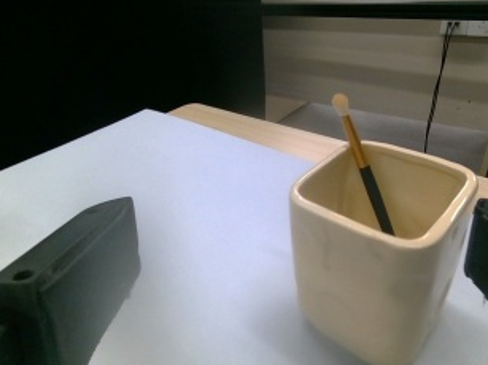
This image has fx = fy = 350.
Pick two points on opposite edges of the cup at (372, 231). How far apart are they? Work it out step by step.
True size: about 12.8 cm
Opposite edges: (341, 343), (397, 148)
Size in pixels = sqrt((397 - 341)^2 + (343 - 148)^2) = 203 px
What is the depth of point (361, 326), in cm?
19.3
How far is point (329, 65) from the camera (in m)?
1.555
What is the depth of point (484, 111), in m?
1.261
